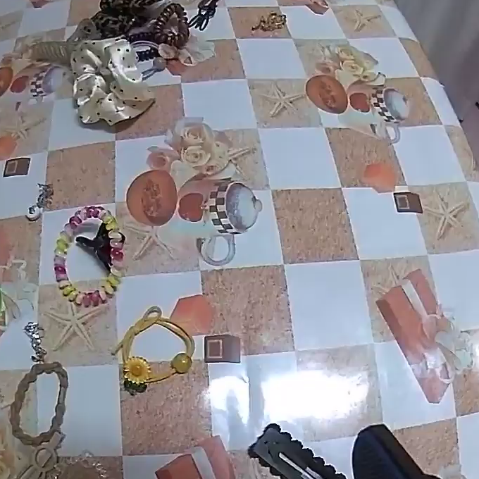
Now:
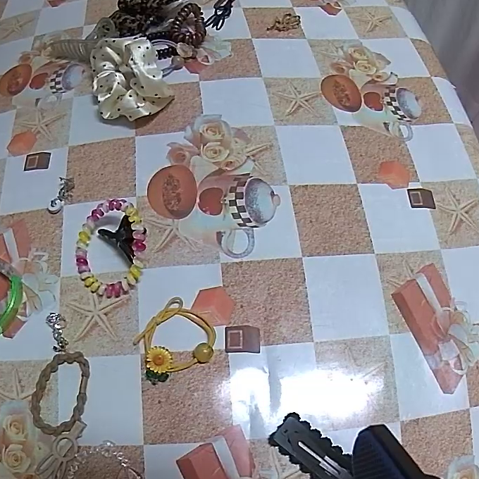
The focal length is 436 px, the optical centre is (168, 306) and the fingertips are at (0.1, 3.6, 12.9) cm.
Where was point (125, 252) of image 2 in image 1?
[103, 260]
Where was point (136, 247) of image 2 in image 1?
[113, 256]
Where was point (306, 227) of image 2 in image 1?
[289, 233]
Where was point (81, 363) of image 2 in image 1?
[59, 373]
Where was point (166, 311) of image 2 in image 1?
[145, 320]
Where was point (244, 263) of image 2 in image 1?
[225, 270]
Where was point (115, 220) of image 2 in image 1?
[93, 227]
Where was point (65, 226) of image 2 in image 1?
[44, 233]
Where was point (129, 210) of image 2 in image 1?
[106, 218]
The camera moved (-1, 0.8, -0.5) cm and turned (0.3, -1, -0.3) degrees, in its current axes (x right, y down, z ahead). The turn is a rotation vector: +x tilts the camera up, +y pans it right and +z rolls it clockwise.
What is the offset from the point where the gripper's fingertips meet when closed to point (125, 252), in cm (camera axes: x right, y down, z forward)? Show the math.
Match in image 1: (103, 260)
Lens distortion: small
Without the rotation = (103, 260) rotated by (-0.3, 1, 0.3) degrees = (111, 262)
Parallax in x = 111 - 125 = -14 px
Pixels from centre = 111 - 168 = -57 px
Depth = (focal length · move right - pixels from centre · move ahead) / parallax = (436 · (-1) - (-57) · (-0.5)) / (-14) = (-436 - 28.5) / (-14) = -464.5 / (-14) = 33.2 cm
Right of the camera = (x - centre x) · depth / focal length = (125 - 168) · 33.2 / 436 = -3.3 cm
Down from the camera = (y - centre y) · depth / focal length = (252 - 306) · 33.2 / 436 = -4.1 cm
Offset = (right, down, depth) - fingertips = (-3.3, -4.1, 33.2) - (0.1, 3.6, 12.9) = (-3.4, -7.7, 20.3) cm
Between the fingers? no
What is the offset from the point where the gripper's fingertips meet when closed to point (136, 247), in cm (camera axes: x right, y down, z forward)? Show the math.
Match in image 1: (113, 256)
Lens distortion: small
Without the rotation = (113, 256) rotated by (-0.3, 1, 0.3) degrees = (121, 258)
Parallax in x = 121 - 136 = -15 px
Pixels from centre = 121 - 168 = -47 px
Depth = (focal length · move right - pixels from centre · move ahead) / parallax = (436 · (-1) - (-47) · (-0.5)) / (-15) = (-436 - 23.5) / (-15) = -459.5 / (-15) = 30.6 cm
Right of the camera = (x - centre x) · depth / focal length = (136 - 168) · 30.6 / 436 = -2.2 cm
Down from the camera = (y - centre y) · depth / focal length = (247 - 306) · 30.6 / 436 = -4.1 cm
Offset = (right, down, depth) - fingertips = (-2.2, -4.1, 30.6) - (0.1, 3.6, 12.9) = (-2.3, -7.7, 17.7) cm
Between the fingers? no
